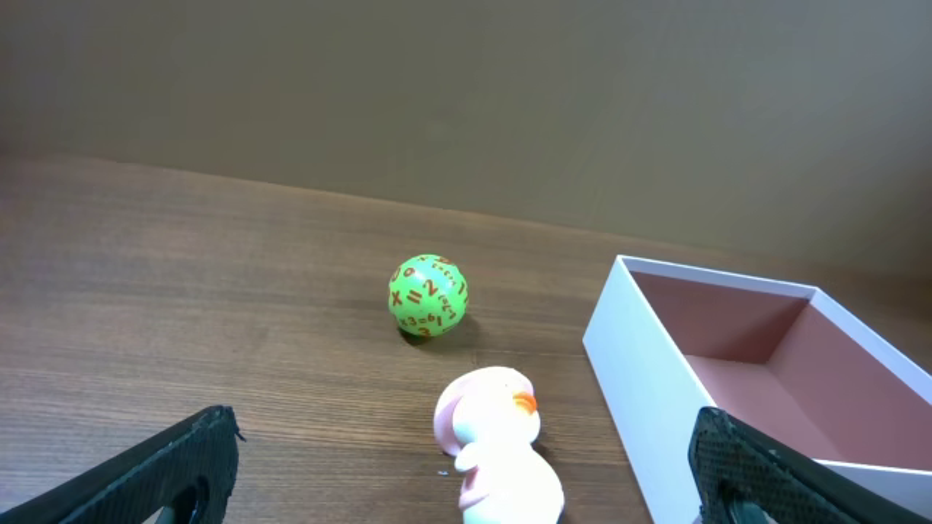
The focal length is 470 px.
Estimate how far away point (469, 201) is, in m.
0.617
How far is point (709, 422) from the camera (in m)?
0.088
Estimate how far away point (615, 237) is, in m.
0.649
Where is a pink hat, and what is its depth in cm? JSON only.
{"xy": [497, 373], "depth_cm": 29.6}
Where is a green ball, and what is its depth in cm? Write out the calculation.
Location: (428, 288)
Endpoints: (428, 255), (428, 335)
Size in the image = 335 - 255 = 80 px
Real size ≈ 6.2 cm
Depth = focal length · real size / size in the image = 470 · 6.2 / 80 = 36.4 cm
